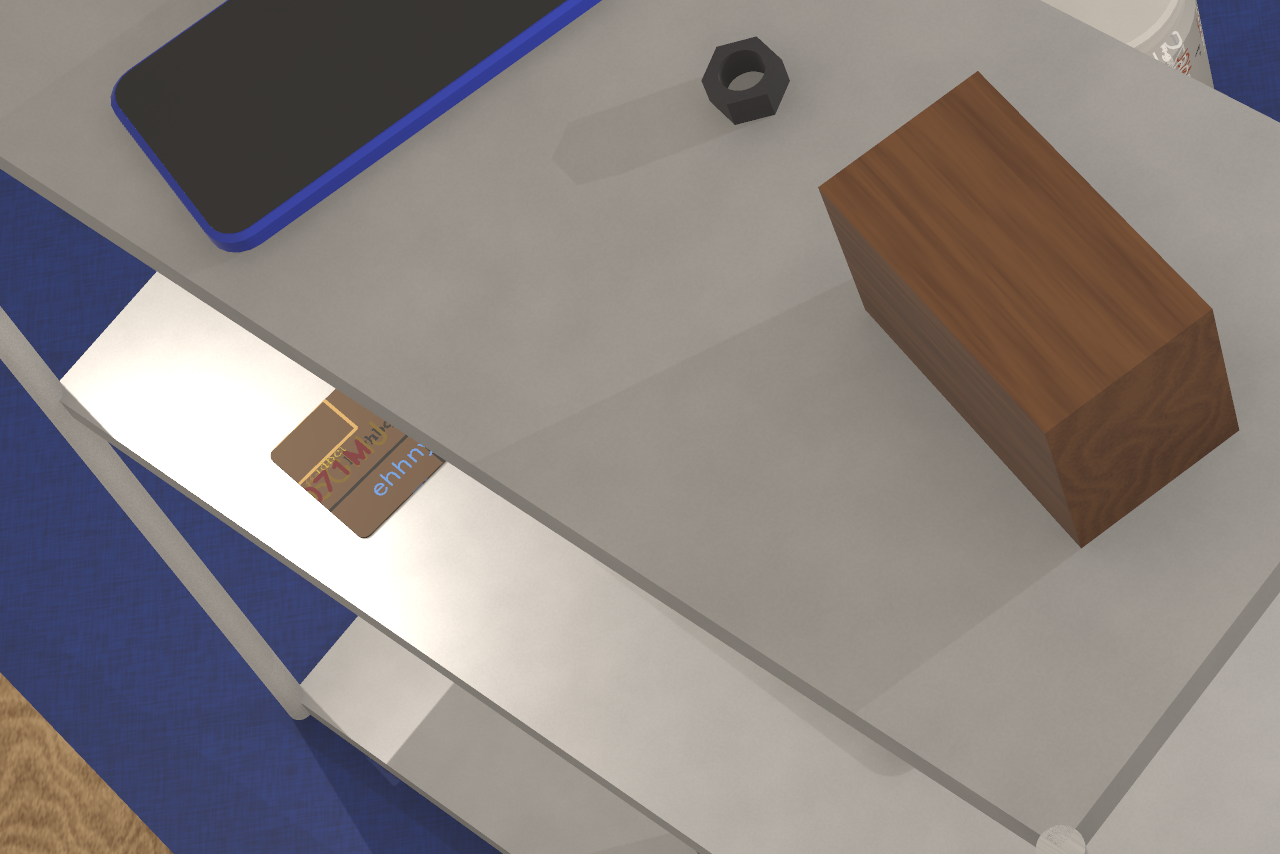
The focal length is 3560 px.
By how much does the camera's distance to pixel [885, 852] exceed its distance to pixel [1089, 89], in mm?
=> 203
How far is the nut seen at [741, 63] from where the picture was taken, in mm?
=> 951
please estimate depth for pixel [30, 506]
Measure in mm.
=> 1618
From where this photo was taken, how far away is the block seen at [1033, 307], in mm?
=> 828
